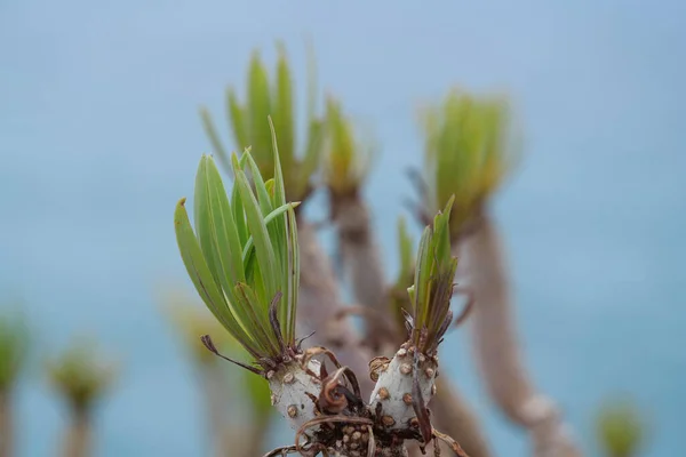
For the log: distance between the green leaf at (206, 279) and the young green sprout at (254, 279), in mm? 21 mm
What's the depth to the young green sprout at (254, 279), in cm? 56.6 cm
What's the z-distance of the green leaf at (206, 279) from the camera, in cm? 55.9 cm
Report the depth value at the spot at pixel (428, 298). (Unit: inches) 21.6 in
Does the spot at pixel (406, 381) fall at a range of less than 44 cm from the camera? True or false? false
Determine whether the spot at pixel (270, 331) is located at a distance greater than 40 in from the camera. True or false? false
